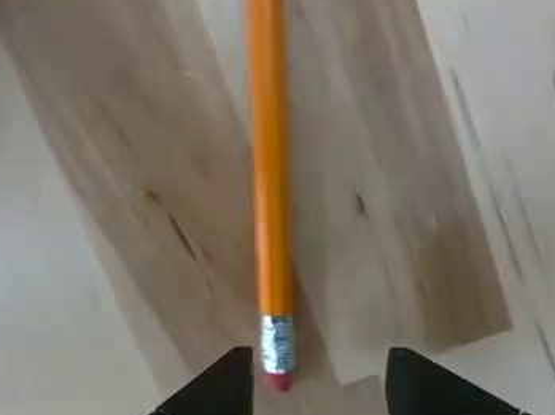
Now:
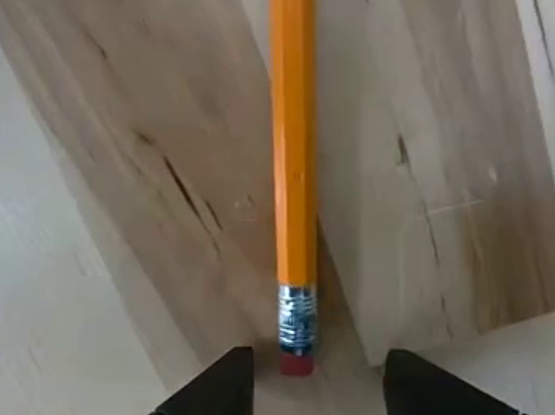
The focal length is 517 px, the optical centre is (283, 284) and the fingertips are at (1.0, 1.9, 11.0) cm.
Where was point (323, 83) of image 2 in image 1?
[294, 150]
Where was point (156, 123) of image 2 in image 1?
[161, 183]
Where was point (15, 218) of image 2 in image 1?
[41, 263]
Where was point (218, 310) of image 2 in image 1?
[211, 337]
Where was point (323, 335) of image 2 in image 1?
[299, 356]
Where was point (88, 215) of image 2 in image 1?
[103, 259]
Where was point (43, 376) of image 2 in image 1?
[59, 395]
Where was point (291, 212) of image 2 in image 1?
[271, 253]
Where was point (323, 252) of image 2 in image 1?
[298, 288]
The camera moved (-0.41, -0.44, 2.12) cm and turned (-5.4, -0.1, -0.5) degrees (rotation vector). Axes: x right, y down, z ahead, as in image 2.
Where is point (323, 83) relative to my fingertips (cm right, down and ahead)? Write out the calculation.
Match in image 1: (294, 150)
Lens distortion: small
With the camera's turn undone = (294, 150) rotated by (5.4, 0.1, 0.5) degrees = (297, 97)
Shift in x = 297 - 323 = -26 px
Pixels from centre = 297 - 283 = 14 px
Depth = (focal length × move right - pixels from centre × move ahead) / shift = (517 × (-0.41) - 14 × 2.12) / (-26) = (-211.97 - 29.68) / (-26) = -241.65 / (-26) = 9.3 cm
Right of the camera = (x - centre x) × depth / focal length = (323 - 283) × 9.3 / 517 = 0.7 cm
Down from the camera = (y - centre y) × depth / focal length = (83 - 284) × 9.3 / 517 = -3.6 cm
Offset = (right, down, depth) - fingertips = (0.7, -3.6, 9.3) - (1.0, 1.9, 11.0) = (-0.3, -5.5, -1.7) cm
Is that point where the fingertips would close? no
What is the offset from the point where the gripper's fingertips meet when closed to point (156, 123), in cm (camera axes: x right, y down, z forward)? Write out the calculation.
Match in image 1: (161, 183)
Lens distortion: small
With the camera's turn undone = (161, 183) rotated by (5.4, 0.1, 0.5) degrees = (160, 130)
Shift in y = 130 - 123 = 7 px, too small to triangulate
Estimated depth ≈ 9.8 cm
Right of the camera = (x - centre x) × depth / focal length = (156 - 283) × 9.8 / 517 = -2.4 cm
Down from the camera = (y - centre y) × depth / focal length = (123 - 284) × 9.8 / 517 = -3.1 cm
Offset = (right, down, depth) - fingertips = (-2.4, -3.1, 9.8) - (1.0, 1.9, 11.0) = (-3.4, -5.0, -1.2) cm
Is that point where the fingertips would close? no
